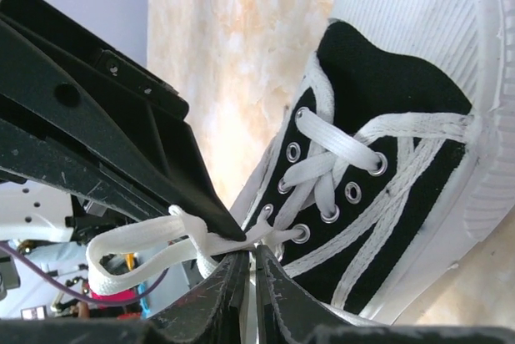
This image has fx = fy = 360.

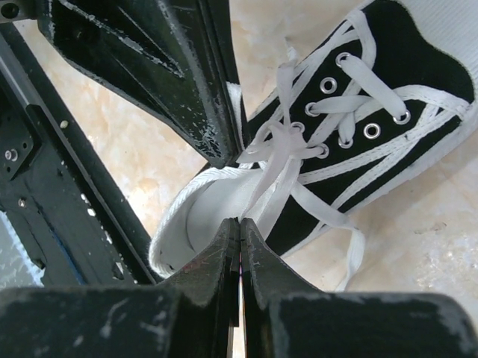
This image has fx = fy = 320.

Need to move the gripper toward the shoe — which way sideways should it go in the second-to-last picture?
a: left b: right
b
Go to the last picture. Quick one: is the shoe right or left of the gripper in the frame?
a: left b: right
b
